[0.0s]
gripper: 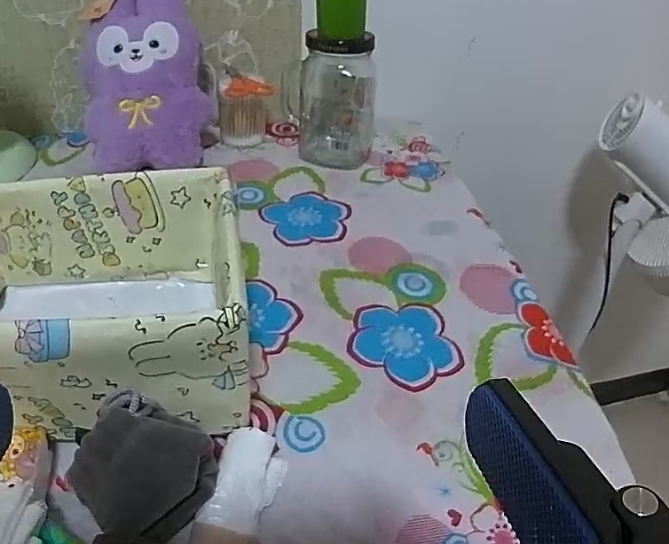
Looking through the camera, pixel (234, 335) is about 25.4 cm away.
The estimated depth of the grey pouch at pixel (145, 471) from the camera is 22.9 cm.
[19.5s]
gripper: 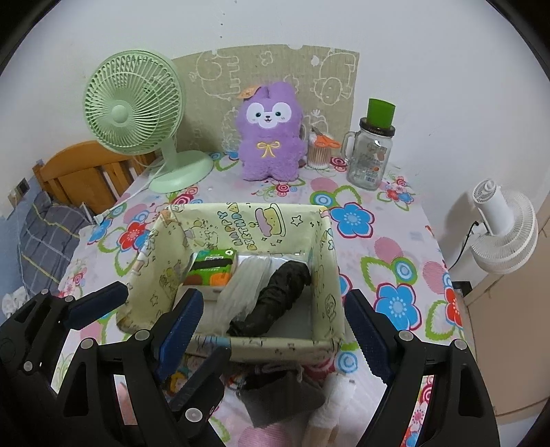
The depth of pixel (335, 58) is 32.6 cm.
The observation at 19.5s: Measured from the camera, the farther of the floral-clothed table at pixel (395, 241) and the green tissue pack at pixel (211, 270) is the floral-clothed table.
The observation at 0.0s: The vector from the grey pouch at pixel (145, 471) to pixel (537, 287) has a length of 84.3 cm.
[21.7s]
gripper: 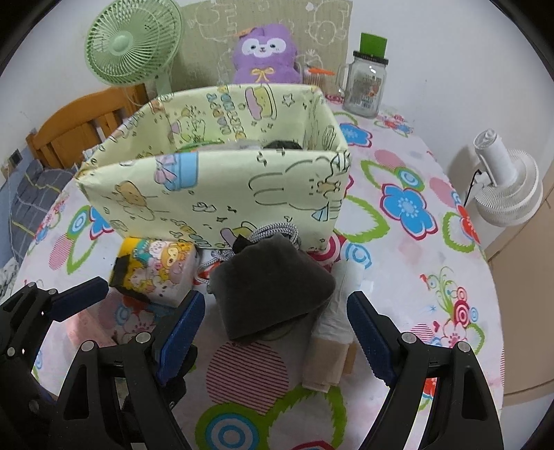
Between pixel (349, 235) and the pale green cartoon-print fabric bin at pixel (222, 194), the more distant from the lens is pixel (349, 235).
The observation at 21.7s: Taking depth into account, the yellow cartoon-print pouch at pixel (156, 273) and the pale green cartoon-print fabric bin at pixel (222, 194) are 8.3 cm apart.
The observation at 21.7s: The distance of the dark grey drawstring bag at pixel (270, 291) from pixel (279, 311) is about 1.6 cm.
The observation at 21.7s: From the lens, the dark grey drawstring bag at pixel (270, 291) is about 11.7 cm away.
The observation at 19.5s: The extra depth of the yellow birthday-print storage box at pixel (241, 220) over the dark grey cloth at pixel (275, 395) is 10.7 cm.
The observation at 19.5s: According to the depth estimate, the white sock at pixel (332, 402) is 17.1 cm from the camera.
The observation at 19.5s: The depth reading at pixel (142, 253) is 19.1 cm.
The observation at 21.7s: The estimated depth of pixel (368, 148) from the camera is 28.8 cm.
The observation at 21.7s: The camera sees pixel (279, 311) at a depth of 12.1 cm.
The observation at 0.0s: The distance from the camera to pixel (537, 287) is 93.9 cm.
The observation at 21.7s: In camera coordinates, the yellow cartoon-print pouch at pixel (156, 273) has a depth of 14.4 cm.
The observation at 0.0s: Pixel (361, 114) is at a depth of 55.4 cm.
